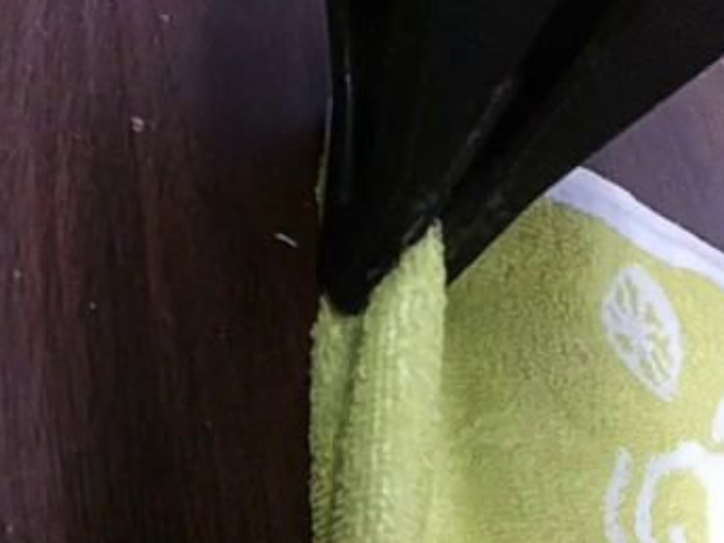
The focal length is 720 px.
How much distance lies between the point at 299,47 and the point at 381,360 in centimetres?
8.0

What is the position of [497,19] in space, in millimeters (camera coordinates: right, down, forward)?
(16, -29, 79)

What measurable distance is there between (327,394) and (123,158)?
0.052 m

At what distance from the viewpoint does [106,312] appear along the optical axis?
0.103 m

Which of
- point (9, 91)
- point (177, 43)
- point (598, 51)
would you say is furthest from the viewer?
point (177, 43)

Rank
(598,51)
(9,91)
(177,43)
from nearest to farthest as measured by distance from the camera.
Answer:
(598,51)
(9,91)
(177,43)

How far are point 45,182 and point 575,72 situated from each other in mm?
81

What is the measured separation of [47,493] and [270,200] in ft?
0.214

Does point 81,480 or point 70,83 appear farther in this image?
point 70,83

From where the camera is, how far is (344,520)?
3.64 inches

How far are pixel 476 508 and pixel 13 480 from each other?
0.245 ft

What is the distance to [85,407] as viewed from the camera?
9.6 centimetres

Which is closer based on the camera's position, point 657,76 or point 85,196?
point 657,76

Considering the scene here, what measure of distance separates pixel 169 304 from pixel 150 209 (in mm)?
17

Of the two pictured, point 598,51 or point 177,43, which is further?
point 177,43

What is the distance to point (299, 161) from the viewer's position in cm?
13.7

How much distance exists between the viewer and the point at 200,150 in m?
0.125

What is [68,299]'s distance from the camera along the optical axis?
0.101 meters

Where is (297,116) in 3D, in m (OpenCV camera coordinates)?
(-0.013, -0.031, 0.142)

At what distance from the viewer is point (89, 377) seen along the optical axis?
0.098 m

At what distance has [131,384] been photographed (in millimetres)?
101

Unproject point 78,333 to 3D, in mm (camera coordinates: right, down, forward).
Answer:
(-42, 9, 100)

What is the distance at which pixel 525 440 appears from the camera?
13.0cm
